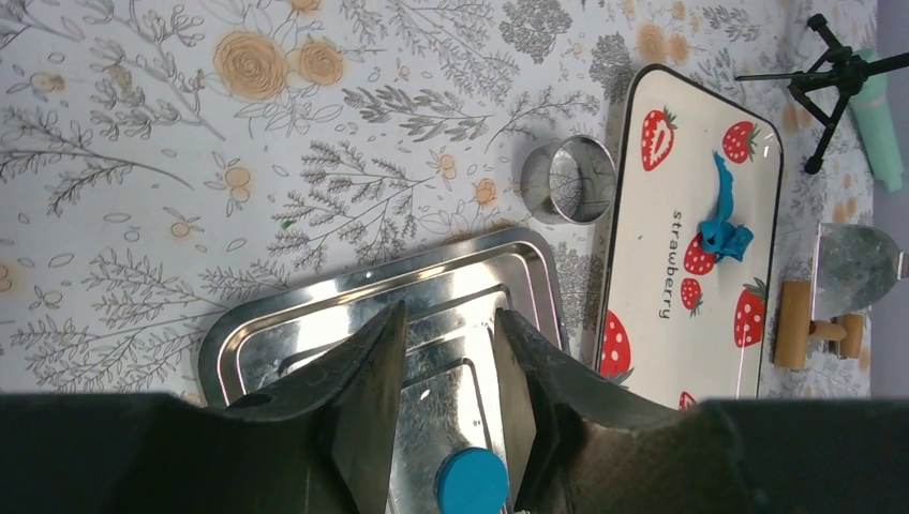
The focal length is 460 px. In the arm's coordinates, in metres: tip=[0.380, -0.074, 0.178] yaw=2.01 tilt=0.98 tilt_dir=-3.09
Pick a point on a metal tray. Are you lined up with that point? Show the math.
Metal tray: pixel (478, 275)
Spot straight below the gripper: (327, 291)
Gap right in the picture ≈ 0.116 m
Gap up in the picture ≈ 0.009 m
Picture right, in the arm's axes = (cos(yaw), sin(yaw)) = (cos(2.01), sin(2.01)) = (-0.425, 0.905)
Picture up, in the arm's axes = (-sin(yaw), cos(yaw)) = (-0.905, -0.425)
Move = gap right * picture right + gap up * picture up = 0.116 * (-0.425, 0.905) + 0.009 * (-0.905, -0.425) = (-0.057, 0.101) m
Goal = tip + move = (0.380, -0.074) + (-0.057, 0.101) = (0.323, 0.027) m
Distance to move = sqrt((-0.057)^2 + 0.101^2) = 0.116 m
Lined up (within 0.02 m)? 0.116 >= 0.02, so no
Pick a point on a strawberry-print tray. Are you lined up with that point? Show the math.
Strawberry-print tray: pixel (683, 300)
Spot straight below the gripper: (327, 291)
Gap right in the picture ≈ 0.362 m
Gap up in the picture ≈ -0.020 m
Picture right, in the arm's axes = (cos(yaw), sin(yaw)) = (cos(2.01), sin(2.01)) = (-0.425, 0.905)
Picture up, in the arm's axes = (-sin(yaw), cos(yaw)) = (-0.905, -0.425)
Move = gap right * picture right + gap up * picture up = 0.362 * (-0.425, 0.905) + (-0.020) * (-0.905, -0.425) = (-0.136, 0.336) m
Goal = tip + move = (0.380, -0.074) + (-0.136, 0.336) = (0.244, 0.262) m
Distance to move = sqrt((-0.136)^2 + 0.336^2) = 0.362 m
Lined up (within 0.02 m)? 0.362 >= 0.02, so no
